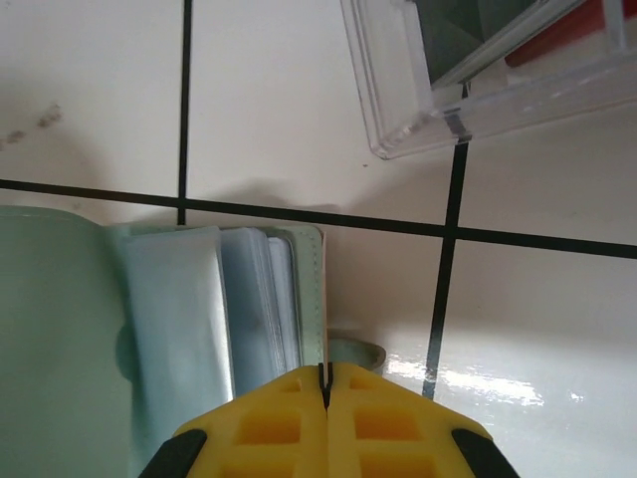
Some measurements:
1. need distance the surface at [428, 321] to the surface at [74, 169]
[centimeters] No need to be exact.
15 cm
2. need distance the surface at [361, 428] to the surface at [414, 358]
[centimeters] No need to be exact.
7 cm
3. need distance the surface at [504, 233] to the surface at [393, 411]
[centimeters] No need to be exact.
8 cm
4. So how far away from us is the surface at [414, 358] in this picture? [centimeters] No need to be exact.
14 cm
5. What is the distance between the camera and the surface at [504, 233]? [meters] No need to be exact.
0.12 m
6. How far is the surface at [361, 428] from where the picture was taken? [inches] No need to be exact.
3 in
